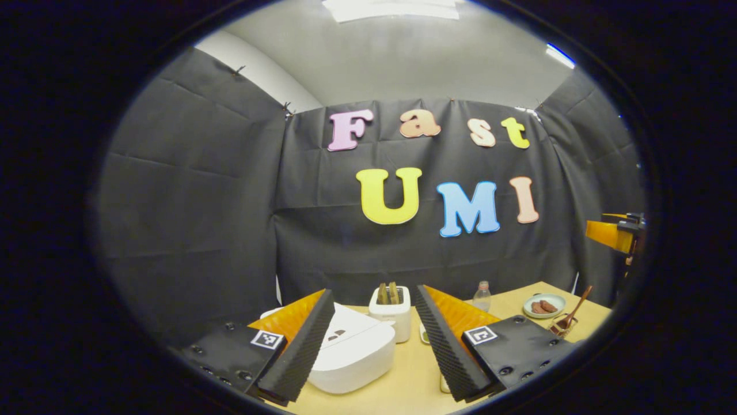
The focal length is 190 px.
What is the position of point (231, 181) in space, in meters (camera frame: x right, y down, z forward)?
(-0.648, -0.152, 0.671)

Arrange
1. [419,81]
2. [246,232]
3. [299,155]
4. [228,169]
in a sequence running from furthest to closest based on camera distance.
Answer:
1. [419,81]
2. [299,155]
3. [246,232]
4. [228,169]

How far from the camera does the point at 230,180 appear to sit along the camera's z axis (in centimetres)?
66.5

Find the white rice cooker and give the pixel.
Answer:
(351, 351)

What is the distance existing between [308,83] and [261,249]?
239.1cm

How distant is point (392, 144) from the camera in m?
0.840

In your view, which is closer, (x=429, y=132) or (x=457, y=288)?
(x=457, y=288)

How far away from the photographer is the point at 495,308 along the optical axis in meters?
0.518

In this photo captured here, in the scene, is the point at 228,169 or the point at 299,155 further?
the point at 299,155

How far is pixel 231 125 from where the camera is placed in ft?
2.039

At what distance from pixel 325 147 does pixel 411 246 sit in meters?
0.694

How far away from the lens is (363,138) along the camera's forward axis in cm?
86.1

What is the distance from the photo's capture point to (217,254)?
0.564 meters

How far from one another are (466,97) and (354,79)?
1601 mm

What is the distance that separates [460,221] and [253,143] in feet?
3.750

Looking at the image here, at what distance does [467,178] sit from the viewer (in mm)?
772

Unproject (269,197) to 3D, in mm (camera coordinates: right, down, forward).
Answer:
(-555, -75, 904)

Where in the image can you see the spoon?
(582,298)

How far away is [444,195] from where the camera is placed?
77.1 centimetres
